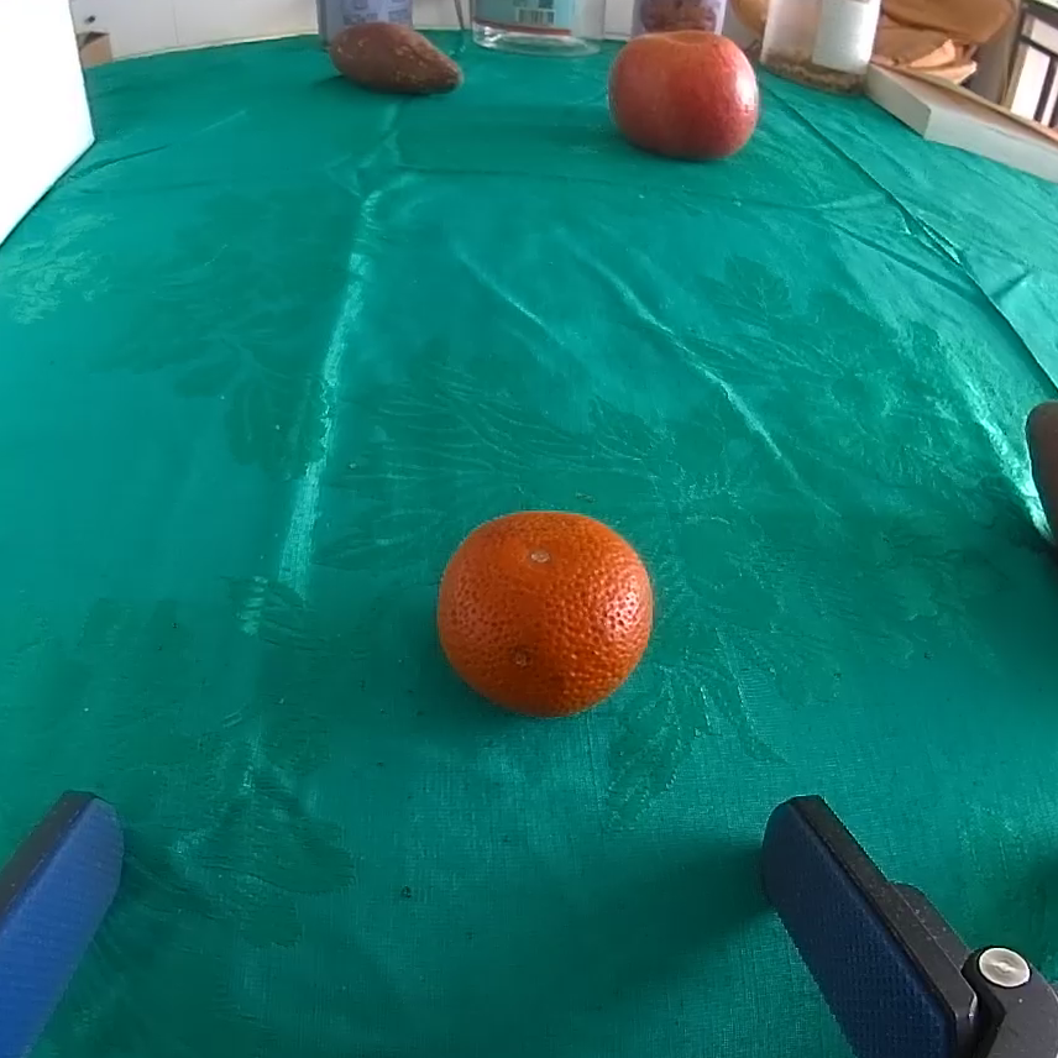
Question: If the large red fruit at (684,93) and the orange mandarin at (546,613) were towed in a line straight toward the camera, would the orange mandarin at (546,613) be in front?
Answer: Yes

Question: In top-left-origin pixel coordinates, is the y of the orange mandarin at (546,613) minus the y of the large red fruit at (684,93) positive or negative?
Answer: Positive

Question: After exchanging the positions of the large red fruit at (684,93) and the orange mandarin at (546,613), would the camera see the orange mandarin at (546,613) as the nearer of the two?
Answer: No

